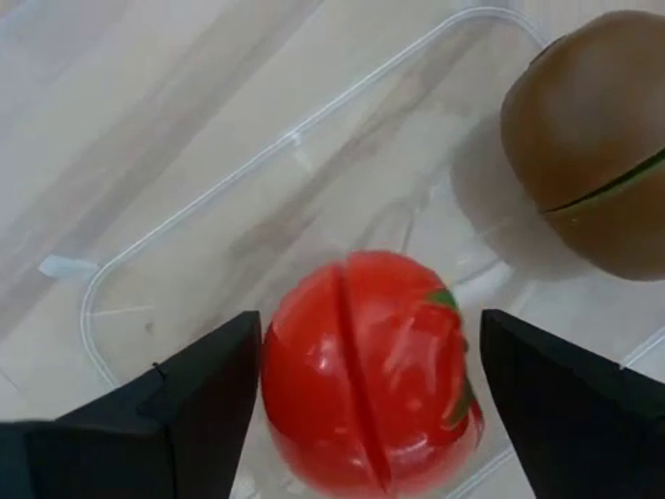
1. A cursor meant for the fuzzy brown kiwi was placed on the glossy red tomato at (x=374, y=374) by mistake. Which direction, as seen in this photo, corrects it: left or right?
Options: left | right
right
2. If the fuzzy brown kiwi is the target, which direction of camera turn would correct the aim, right or left?
Options: right | left
right
3. In a NumPy image array indexed as img[row, col] with row 0 at the top, is the row index of the fuzzy brown kiwi larger than that of the glossy red tomato at (x=374, y=374)?
Options: no | yes
no
4. If the gripper ignored the item closer to the image's top edge, which of the glossy red tomato at (x=374, y=374) or the fuzzy brown kiwi would it pick?
Options: the glossy red tomato | the fuzzy brown kiwi
the glossy red tomato
